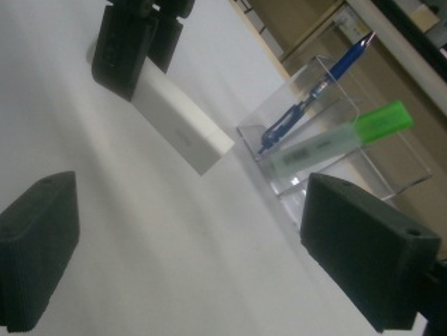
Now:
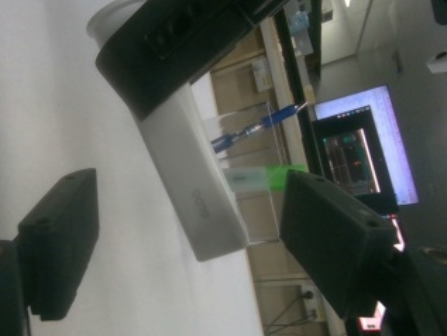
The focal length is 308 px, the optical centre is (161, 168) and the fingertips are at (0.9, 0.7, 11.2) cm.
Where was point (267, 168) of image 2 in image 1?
[351, 123]
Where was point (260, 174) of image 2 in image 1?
[345, 132]
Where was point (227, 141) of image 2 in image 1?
[296, 112]
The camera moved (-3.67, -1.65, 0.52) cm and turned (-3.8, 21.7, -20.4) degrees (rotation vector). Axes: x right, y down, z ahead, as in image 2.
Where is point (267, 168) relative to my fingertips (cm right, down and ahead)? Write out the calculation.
Same point in image 1: (351, 123)
Lens distortion: small
Without the rotation = (351, 123) rotated by (3.8, -21.7, 20.4) degrees = (224, 151)
Parallax in x = 224 - 267 = -43 px
Pixels from centre = 224 - 161 = 63 px
Depth = (focal length * move right - pixels from centre * move ahead) / parallax = (308 * (-3.67) - 63 * 0.52) / (-43) = (-1130.36 - 32.76) / (-43) = -1163.12 / (-43) = 27.0 cm
Right of the camera = (x - centre x) * depth / focal length = (267 - 161) * 27.0 / 308 = 9.3 cm
Down from the camera = (y - centre y) * depth / focal length = (168 - 168) * 27.0 / 308 = 0.0 cm
From the fingertips = (right, down, depth) - fingertips = (9.3, 0.0, 27.0) - (0.9, 0.7, 11.2) = (8.4, -0.7, 15.8) cm
Between the fingers? no
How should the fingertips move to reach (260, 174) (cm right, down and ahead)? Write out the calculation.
Same point in image 1: (345, 132)
Lens distortion: small
Without the rotation = (345, 132) rotated by (3.8, -21.7, 20.4) degrees = (217, 157)
Parallax in x = 217 - 260 = -43 px
Pixels from centre = 217 - 161 = 56 px
Depth = (focal length * move right - pixels from centre * move ahead) / parallax = (308 * (-3.67) - 56 * 0.52) / (-43) = (-1130.36 - 29.12) / (-43) = -1159.48 / (-43) = 27.0 cm
Right of the camera = (x - centre x) * depth / focal length = (260 - 161) * 27.0 / 308 = 8.7 cm
Down from the camera = (y - centre y) * depth / focal length = (174 - 168) * 27.0 / 308 = 0.5 cm
From the fingertips = (right, down, depth) - fingertips = (8.7, 0.5, 27.0) - (0.9, 0.7, 11.2) = (7.8, -0.2, 15.8) cm
Between the fingers? no
